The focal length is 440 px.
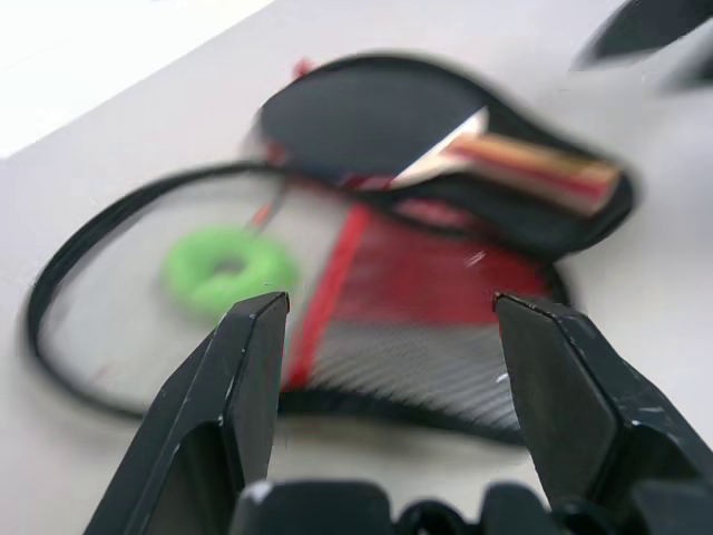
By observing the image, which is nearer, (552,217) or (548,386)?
(548,386)

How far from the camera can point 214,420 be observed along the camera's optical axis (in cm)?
6.0

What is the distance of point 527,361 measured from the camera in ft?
0.287

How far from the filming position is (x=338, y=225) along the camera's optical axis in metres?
0.276

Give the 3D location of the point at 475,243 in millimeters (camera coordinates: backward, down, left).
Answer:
(-244, -14, -66)

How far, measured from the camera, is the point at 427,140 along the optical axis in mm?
307

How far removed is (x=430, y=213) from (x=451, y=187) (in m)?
0.027

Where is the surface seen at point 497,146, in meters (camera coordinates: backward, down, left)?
(-0.287, -0.081, -0.093)

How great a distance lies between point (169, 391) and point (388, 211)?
0.213 meters

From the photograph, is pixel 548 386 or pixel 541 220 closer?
pixel 548 386

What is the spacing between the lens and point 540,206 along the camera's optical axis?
25.4 centimetres

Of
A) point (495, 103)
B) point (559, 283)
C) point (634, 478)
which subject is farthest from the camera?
point (495, 103)

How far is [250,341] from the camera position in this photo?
2.84 inches

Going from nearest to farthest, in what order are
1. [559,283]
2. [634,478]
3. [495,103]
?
[634,478]
[559,283]
[495,103]

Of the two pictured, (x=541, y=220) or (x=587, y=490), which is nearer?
(x=587, y=490)

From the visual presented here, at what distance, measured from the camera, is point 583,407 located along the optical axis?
0.066m

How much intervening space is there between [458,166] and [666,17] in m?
0.129

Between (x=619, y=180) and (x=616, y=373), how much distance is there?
240mm

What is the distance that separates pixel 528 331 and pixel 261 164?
0.258 metres

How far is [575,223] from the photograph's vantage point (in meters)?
0.241

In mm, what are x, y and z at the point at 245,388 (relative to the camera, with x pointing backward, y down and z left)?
(-67, 18, 17)

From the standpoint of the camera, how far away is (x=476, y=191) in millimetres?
270
